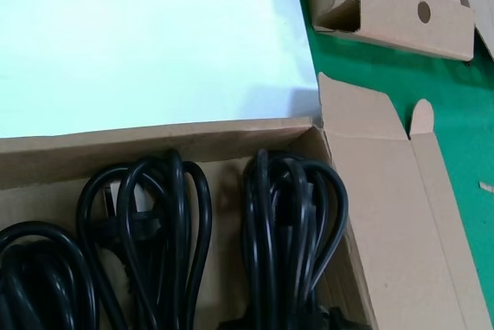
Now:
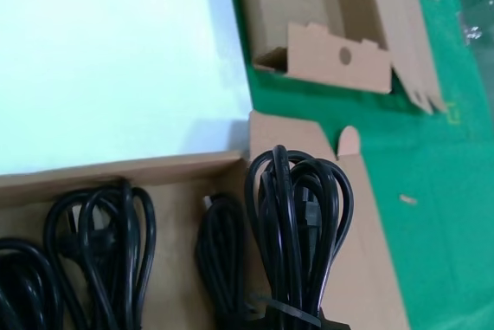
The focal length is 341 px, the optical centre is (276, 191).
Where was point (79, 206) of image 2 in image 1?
[117, 183]
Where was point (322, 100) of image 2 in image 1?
[390, 69]
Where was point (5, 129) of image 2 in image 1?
[32, 90]
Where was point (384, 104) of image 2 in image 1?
[458, 76]
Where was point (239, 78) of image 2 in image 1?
[299, 40]
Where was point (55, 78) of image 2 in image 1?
[90, 31]
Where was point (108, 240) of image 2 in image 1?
[153, 226]
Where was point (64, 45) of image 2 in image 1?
out of view
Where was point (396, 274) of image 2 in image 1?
[478, 274]
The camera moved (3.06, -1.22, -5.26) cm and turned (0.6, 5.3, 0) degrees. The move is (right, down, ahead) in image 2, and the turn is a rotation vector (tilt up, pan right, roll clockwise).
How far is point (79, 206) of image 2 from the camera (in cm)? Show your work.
Same point in image 1: (117, 183)
Lens distortion: small
Without the rotation = (117, 183) rotated by (-0.6, -5.3, 0) degrees = (77, 186)
Parallax in y = 186 − 206 = -20 px
Pixels from centre = 186 − 191 = -5 px
Depth = (focal length × move down − pixels from centre × move ahead) / parallax = (341 × (-1.22) − (-5) × (-5.26)) / (-20) = (-416.02 − 26.3) / (-20) = -442.32 / (-20) = 22.1 cm
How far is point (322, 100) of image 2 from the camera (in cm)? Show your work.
Same point in image 1: (390, 69)
Lens distortion: small
Without the rotation = (390, 69) rotated by (-0.6, -5.3, 0) degrees = (356, 76)
Parallax in x = 356 − 322 = 34 px
Pixels from centre = 356 − 276 = 80 px
Depth = (focal length × move right − pixels from centre × move ahead) / parallax = (341 × 3.06 − 80 × (-5.26)) / 34 = (1043.46 − (-420.8)) / 34 = 1464.26 / 34 = 43.1 cm
